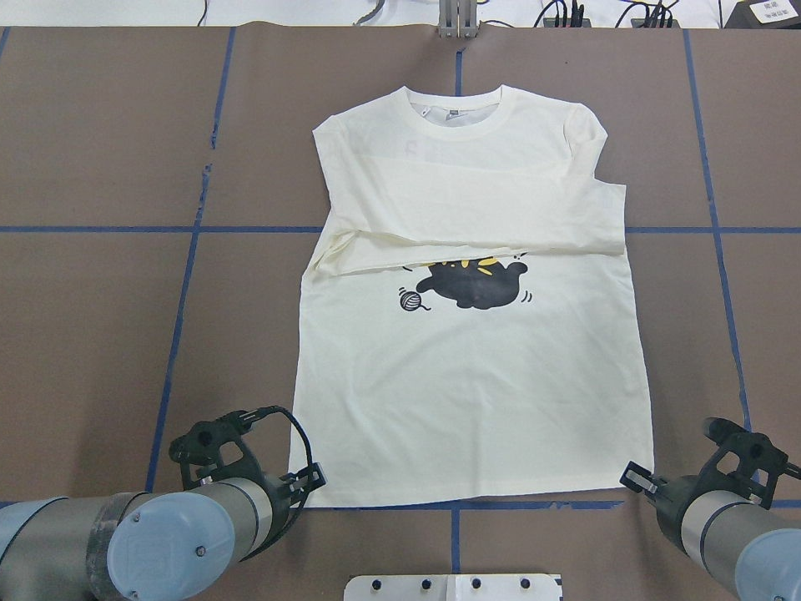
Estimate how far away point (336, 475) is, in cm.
76.7
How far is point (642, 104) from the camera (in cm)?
98.9
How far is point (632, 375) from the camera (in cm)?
81.6
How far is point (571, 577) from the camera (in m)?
0.730
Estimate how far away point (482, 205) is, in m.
0.905
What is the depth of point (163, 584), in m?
0.413
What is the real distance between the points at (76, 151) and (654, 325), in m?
0.949
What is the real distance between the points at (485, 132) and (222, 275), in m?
0.470
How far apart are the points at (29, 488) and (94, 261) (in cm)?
32.4
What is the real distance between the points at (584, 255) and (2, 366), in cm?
84.6
